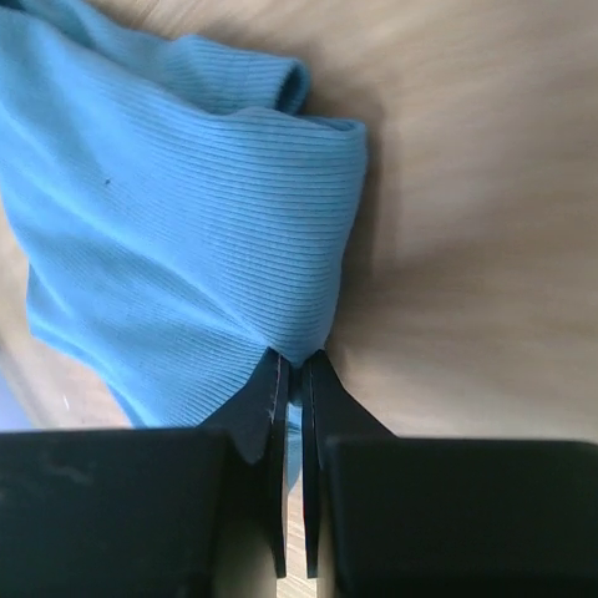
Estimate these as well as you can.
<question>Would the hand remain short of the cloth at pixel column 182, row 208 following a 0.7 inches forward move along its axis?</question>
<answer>yep</answer>
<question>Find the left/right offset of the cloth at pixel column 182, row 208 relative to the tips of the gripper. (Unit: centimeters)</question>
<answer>3 centimeters left</answer>
